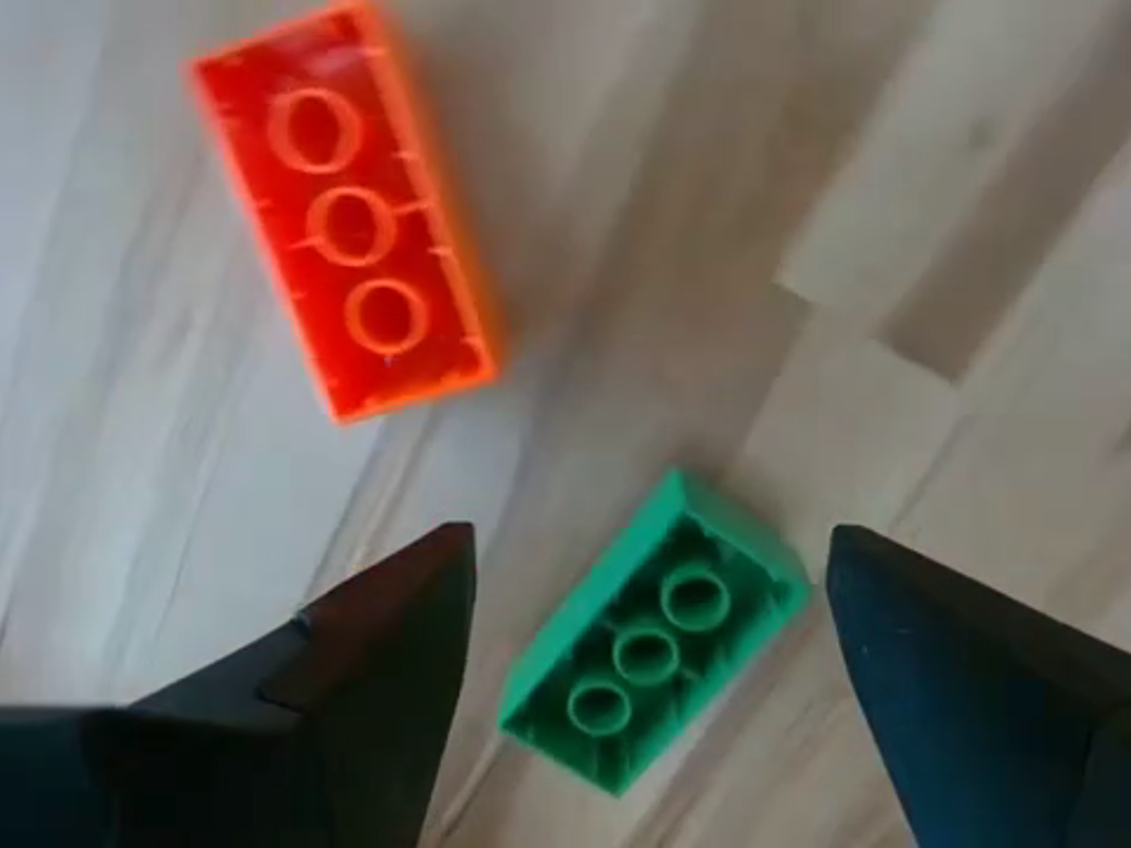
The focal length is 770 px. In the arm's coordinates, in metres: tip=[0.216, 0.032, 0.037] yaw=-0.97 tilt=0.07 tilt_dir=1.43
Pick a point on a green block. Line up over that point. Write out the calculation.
Green block: pixel (693, 590)
Going straight down, the gripper lands at: (659, 445)
Offset right in the picture ≈ 0.007 m
Offset up in the picture ≈ -0.025 m
Picture right, in the arm's axes = (cos(yaw), sin(yaw)) = (cos(-0.97), sin(-0.97)) = (0.565, -0.825)
Picture up, in the arm's axes = (-sin(yaw), cos(yaw)) = (0.825, 0.565)
Move = offset right × picture right + offset up × picture up = 0.007 × (0.565, -0.825) + (-0.025) × (0.825, 0.565) = (-0.017, -0.020) m
New position = tip + move = (0.216, 0.032) + (-0.017, -0.020) = (0.199, 0.012) m
Length of the move = √((-0.017)² + (-0.020)²) = 0.026 m
Lined up to begin with (within 0.02 m)? 0.026 ≥ 0.02, so no
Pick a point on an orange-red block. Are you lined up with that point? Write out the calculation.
Orange-red block: pixel (305, 93)
Going straight down, the gripper lands at: (659, 445)
Offset right in the picture ≈ -0.059 m
Offset up in the picture ≈ 0.067 m
Picture right, in the arm's axes = (cos(yaw), sin(yaw)) = (cos(-0.97), sin(-0.97)) = (0.565, -0.825)
Picture up, in the arm's axes = (-sin(yaw), cos(yaw)) = (0.825, 0.565)
Move = offset right × picture right + offset up × picture up = -0.059 × (0.565, -0.825) + 0.067 × (0.825, 0.565) = (0.022, 0.087) m
New position = tip + move = (0.216, 0.032) + (0.022, 0.087) = (0.238, 0.119) m
Length of the move = √(0.022² + 0.087²) = 0.090 m
Lined up (within 0.02 m)? 0.090 ≥ 0.02, so no
